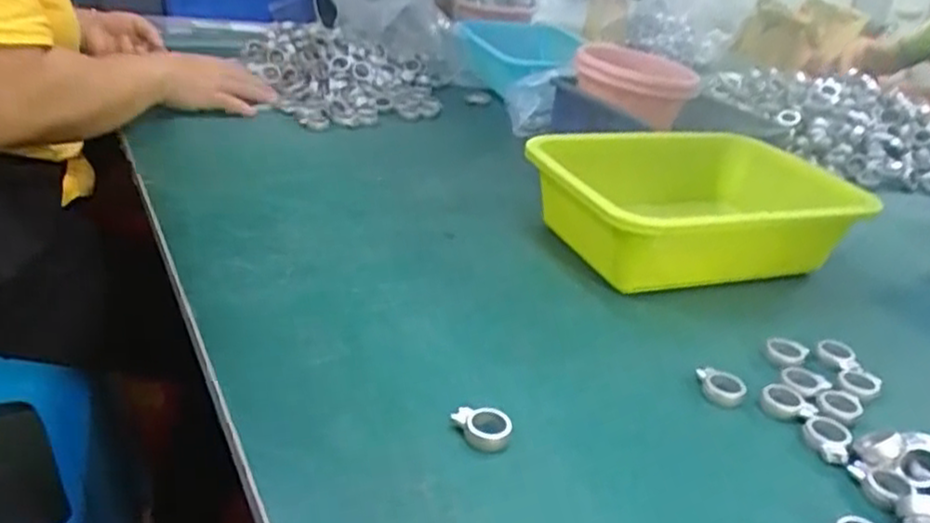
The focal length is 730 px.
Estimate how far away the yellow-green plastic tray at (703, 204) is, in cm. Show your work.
Opposite edges: (541, 215), (882, 206)
Real span: about 30.5 cm
Span in the image = sqrt((882 - 541)^2 + (215 - 206)^2) = 341 px
Distance = focal length * real span / span in the image = 730 * 30.5 / 341 = 65.3 cm
